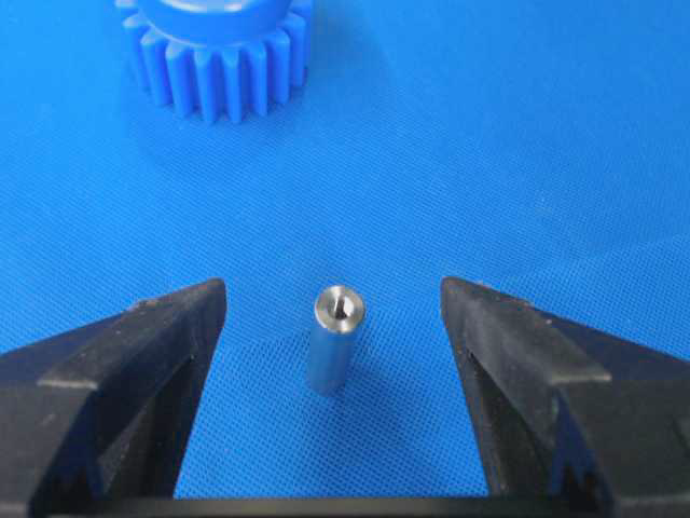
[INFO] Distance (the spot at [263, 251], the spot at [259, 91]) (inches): 2.2
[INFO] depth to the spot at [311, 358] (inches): 7.3
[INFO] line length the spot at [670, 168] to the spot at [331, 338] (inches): 6.3
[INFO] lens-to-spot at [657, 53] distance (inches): 11.1
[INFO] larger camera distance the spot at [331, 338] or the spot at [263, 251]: spot at [263, 251]
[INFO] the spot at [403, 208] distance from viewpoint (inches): 9.2
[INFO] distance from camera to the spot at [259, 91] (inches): 9.3
